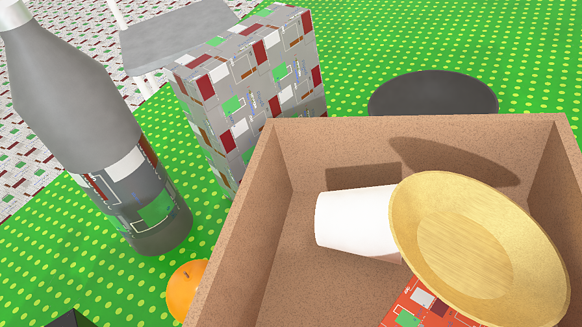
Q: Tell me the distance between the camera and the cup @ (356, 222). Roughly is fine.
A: 15 in.
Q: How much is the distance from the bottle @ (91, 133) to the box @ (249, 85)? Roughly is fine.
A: 6 in.
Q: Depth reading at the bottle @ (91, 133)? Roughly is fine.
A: 14 in.
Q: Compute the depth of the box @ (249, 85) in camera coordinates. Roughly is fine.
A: 16 in.
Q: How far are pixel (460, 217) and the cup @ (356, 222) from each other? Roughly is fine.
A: 4 in.
